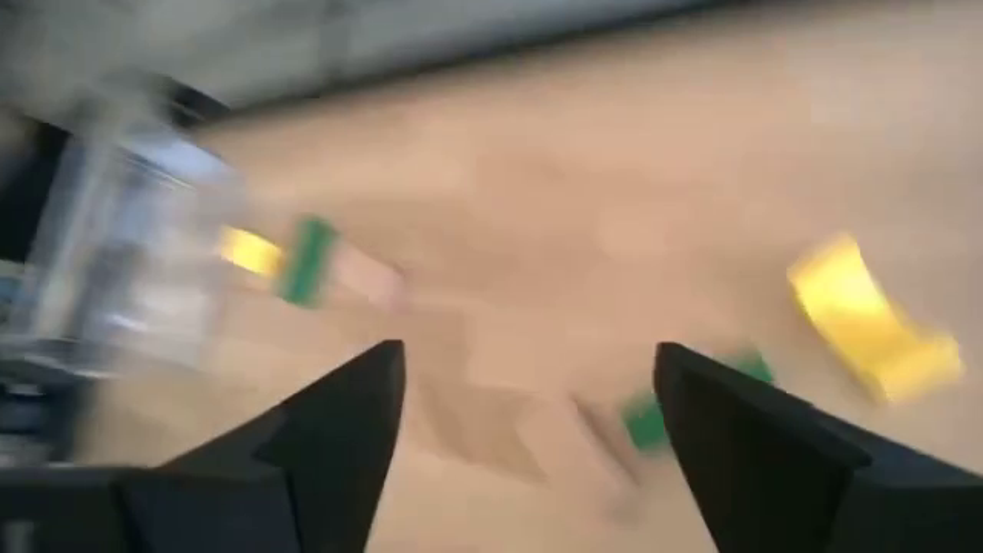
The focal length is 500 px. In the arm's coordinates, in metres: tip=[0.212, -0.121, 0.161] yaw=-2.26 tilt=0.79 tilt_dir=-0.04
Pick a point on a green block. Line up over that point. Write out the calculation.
Green block: at (645, 424)
Spot straight below the gripper: (687, 376)
Error right in the picture ~ -0.022 m
Error up in the picture ~ -0.023 m
Picture right, in the arm's axes = (cos(yaw), sin(yaw)) = (cos(-2.26), sin(-2.26)) = (-0.636, -0.772)
Picture up, in the arm's axes = (-sin(yaw), cos(yaw)) = (0.772, -0.636)
Move = error right * picture right + error up * picture up = -0.022 * (-0.636, -0.772) + (-0.023) * (0.772, -0.636) = (-0.004, 0.032) m
Goal = tip + move = (0.212, -0.121) + (-0.004, 0.032) = (0.208, -0.089) m
Distance to move = sqrt((-0.004)**2 + 0.032**2) = 0.032 m
Lined up before the move (within 0.02 m)? 0.032 >= 0.02, so no
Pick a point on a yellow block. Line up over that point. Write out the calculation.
Yellow block: at (868, 321)
Spot straight below the gripper: (687, 376)
Error right in the picture ~ 0.077 m
Error up in the picture ~ 0.020 m
Picture right, in the arm's axes = (cos(yaw), sin(yaw)) = (cos(-2.26), sin(-2.26)) = (-0.636, -0.772)
Picture up, in the arm's axes = (-sin(yaw), cos(yaw)) = (0.772, -0.636)
Move = error right * picture right + error up * picture up = 0.077 * (-0.636, -0.772) + 0.020 * (0.772, -0.636) = (-0.034, -0.072) m
Goal = tip + move = (0.212, -0.121) + (-0.034, -0.072) = (0.178, -0.193) m
Distance to move = sqrt((-0.034)**2 + (-0.072)**2) = 0.080 m
Lined up before the move (within 0.02 m)? 0.080 >= 0.02, so no
